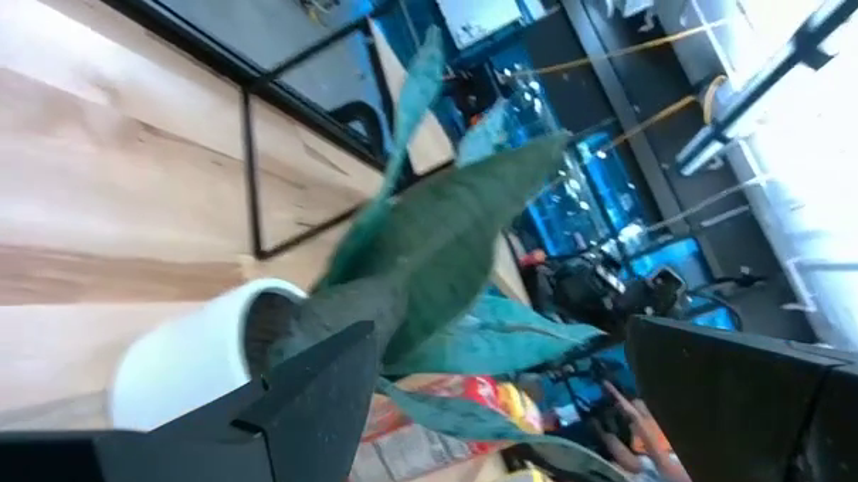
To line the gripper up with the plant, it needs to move 0.032 m to the left.
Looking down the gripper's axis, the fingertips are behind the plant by 0.077 m.
